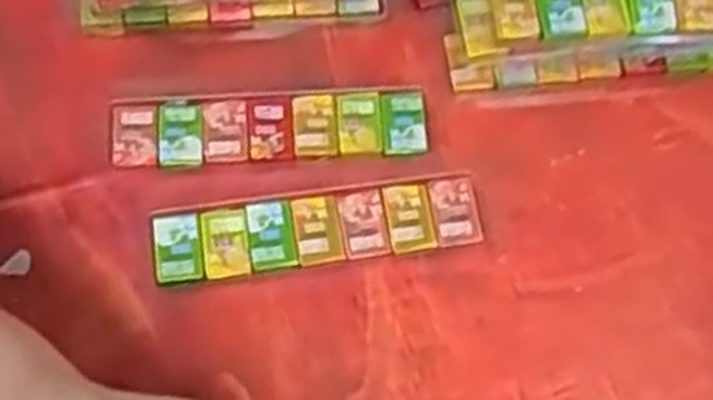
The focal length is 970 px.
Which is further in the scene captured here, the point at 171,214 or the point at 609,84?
the point at 609,84

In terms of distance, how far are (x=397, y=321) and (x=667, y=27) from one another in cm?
15.0

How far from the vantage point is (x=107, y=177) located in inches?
14.43

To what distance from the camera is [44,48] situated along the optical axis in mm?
388

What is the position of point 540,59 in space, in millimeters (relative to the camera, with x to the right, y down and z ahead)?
(72, -55, 386)

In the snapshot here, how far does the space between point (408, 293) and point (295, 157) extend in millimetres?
67

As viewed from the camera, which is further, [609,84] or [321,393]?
[609,84]

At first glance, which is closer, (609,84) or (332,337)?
(332,337)

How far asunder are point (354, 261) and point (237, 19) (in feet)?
0.37

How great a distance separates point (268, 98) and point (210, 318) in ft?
0.29

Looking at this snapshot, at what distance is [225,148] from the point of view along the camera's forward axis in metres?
0.37

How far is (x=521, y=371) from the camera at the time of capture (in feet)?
1.14

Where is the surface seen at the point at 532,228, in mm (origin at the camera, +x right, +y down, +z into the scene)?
(67, 11, 371)

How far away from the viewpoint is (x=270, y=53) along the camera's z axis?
0.38 m

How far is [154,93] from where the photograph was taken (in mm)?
376

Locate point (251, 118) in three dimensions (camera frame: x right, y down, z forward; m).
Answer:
(-0.040, -0.031, 0.372)

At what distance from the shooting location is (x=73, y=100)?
375mm

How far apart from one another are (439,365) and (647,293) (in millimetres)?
83

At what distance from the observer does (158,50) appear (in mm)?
391

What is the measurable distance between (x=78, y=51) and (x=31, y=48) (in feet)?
0.06

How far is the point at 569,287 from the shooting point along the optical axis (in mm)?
362
